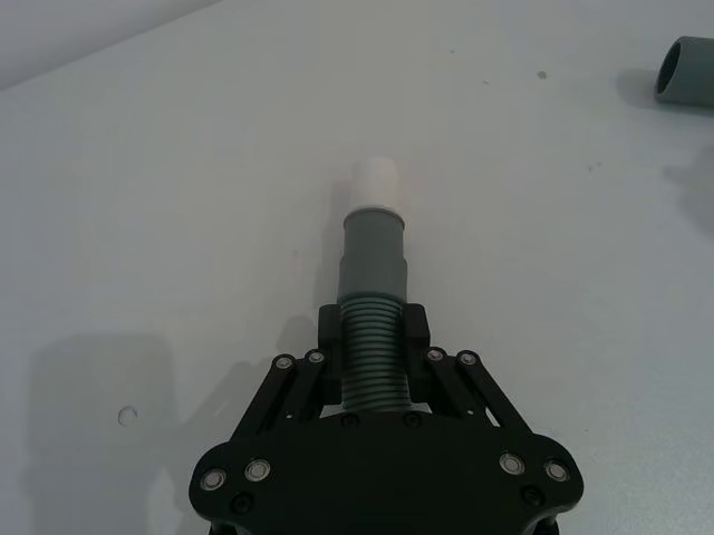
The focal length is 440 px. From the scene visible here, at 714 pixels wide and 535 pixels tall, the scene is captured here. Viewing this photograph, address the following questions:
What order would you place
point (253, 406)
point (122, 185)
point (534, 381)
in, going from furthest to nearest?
point (122, 185), point (534, 381), point (253, 406)

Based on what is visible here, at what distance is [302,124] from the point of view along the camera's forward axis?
252mm

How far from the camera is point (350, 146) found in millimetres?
242

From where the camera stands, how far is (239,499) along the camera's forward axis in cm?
9.1

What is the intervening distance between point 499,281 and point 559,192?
0.199 ft

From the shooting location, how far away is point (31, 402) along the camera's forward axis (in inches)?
7.33

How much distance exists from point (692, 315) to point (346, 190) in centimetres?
16.6

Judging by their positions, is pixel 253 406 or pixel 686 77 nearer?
pixel 253 406

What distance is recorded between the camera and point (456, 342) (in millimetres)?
183

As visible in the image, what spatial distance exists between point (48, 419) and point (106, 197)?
0.379 feet

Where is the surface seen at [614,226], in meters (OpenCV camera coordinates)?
(0.121, -0.020, 0.205)

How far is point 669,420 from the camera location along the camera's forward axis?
0.545 ft

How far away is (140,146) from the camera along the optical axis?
9.98 inches

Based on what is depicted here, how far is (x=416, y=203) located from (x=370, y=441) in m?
0.140

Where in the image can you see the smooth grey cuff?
(375, 251)

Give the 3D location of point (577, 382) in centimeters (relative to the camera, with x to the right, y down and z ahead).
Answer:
(8.8, 4.5, 17.3)

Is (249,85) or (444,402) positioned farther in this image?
(249,85)

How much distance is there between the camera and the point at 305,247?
0.216 meters
